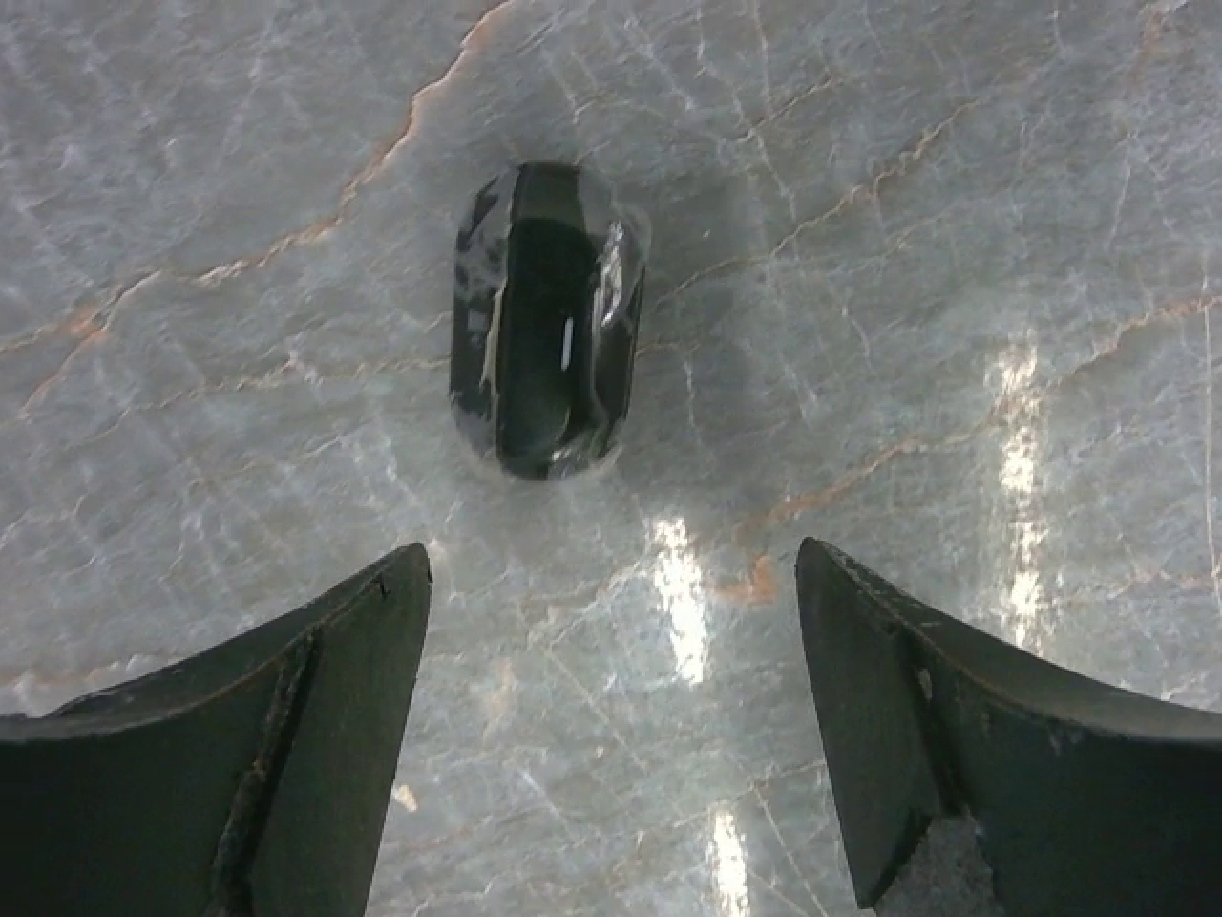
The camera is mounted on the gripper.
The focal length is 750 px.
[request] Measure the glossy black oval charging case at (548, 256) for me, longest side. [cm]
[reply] 6.4 centimetres
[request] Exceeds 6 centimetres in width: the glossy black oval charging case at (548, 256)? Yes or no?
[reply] no
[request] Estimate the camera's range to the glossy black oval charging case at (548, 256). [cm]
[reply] 14.4 centimetres
